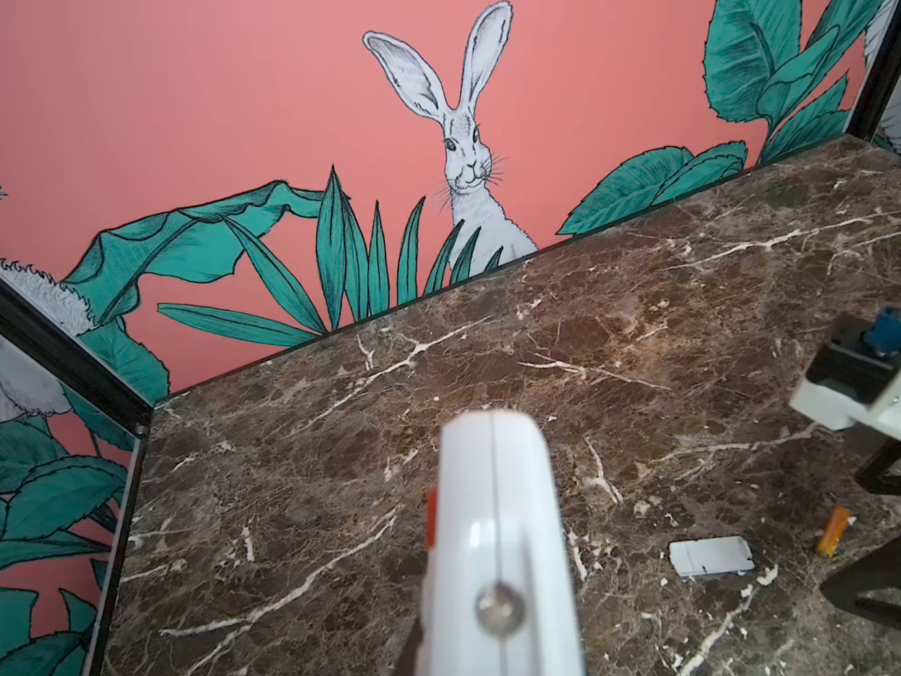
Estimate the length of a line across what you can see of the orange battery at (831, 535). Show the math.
Real size ≈ 4.3 cm
Endpoints: (822, 555), (845, 508)
Size in the image = √((845 - 822)² + (555 - 508)²) = 52 px
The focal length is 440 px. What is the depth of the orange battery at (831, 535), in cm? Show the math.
Depth = focal length · real size / size in the image = 440 · 4.3 / 52 = 36.4 cm
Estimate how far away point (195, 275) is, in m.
0.534
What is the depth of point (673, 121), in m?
0.631
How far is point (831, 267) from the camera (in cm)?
53.1
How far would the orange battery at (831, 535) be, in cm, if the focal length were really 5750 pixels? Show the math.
Depth = focal length · real size / size in the image = 5750 · 4.3 / 52 = 475.5 cm
